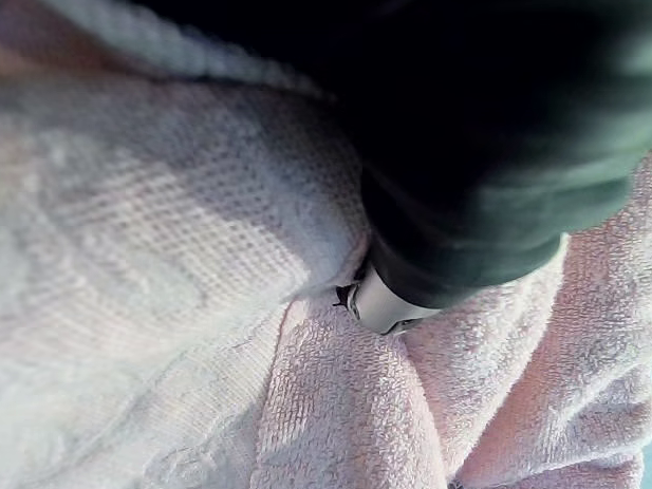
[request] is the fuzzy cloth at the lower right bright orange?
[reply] no, it's pale pink
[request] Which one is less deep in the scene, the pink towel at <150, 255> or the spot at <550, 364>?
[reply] The pink towel at <150, 255>.
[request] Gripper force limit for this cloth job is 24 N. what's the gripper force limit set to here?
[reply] The gripper force limit is 24 N.
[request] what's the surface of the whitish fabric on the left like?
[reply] woven, with a small grid-like texture
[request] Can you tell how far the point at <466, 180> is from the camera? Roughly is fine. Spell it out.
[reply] Five centimetres.
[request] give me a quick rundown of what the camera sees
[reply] A large dark, greenish-black rounded part comes in from the upper right, with a pale metallic-looking tip near the fabric. Below it is a folded, fuzzy pale pink cloth, and a whitish woven fabric fills the left side. The lighting is uneven, with bright patches and deep shadow.
